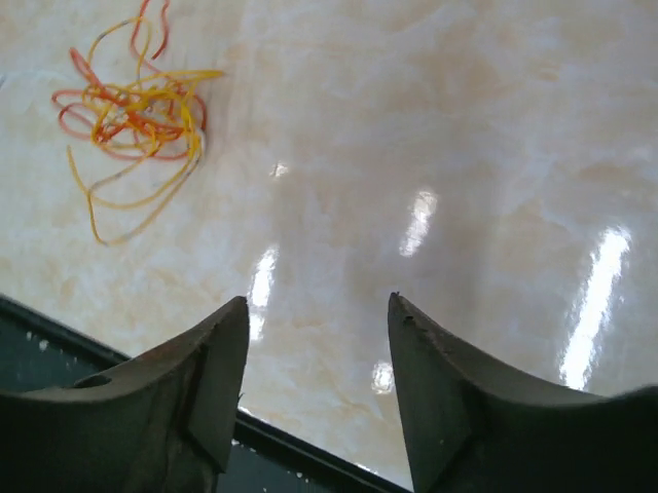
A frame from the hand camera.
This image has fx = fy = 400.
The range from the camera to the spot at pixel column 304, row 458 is 23 cm.
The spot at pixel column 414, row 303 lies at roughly 20 cm from the camera.
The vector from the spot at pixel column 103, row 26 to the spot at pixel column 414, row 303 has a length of 28 cm.
